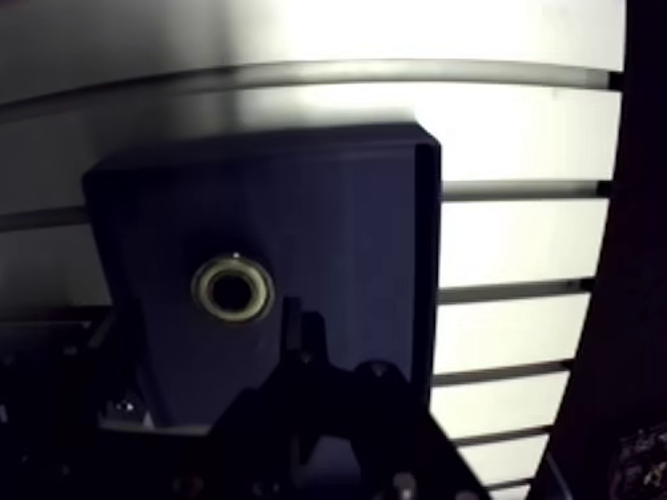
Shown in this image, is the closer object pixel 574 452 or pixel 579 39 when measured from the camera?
pixel 579 39

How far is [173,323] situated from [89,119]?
0.096 meters

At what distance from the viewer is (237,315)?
0.667ft

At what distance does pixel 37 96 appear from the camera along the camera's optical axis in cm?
17.5

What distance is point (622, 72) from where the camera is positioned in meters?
0.191

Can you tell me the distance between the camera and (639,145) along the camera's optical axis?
3.896 feet

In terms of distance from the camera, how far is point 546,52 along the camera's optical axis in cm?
18.1

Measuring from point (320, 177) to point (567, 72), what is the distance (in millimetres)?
116

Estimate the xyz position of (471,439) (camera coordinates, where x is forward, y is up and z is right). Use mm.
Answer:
(276, -110, 82)

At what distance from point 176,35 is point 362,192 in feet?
0.306

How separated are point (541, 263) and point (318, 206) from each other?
0.354 feet

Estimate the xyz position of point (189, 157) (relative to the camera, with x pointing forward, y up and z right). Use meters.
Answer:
(0.172, 0.033, -0.050)

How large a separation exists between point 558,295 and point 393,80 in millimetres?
131

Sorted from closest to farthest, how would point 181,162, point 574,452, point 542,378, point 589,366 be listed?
point 181,162, point 542,378, point 589,366, point 574,452

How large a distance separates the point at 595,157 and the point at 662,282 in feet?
5.019

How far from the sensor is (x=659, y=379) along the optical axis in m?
1.576

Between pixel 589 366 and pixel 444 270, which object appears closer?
pixel 444 270

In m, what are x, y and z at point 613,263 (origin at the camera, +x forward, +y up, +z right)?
(1.343, -0.036, 0.826)

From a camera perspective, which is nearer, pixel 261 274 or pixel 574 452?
pixel 261 274

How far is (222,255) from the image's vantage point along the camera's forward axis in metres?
0.196

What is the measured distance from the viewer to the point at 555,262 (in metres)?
0.224

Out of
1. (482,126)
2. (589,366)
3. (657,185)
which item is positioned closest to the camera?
(482,126)

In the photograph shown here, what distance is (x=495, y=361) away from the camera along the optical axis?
24.6cm
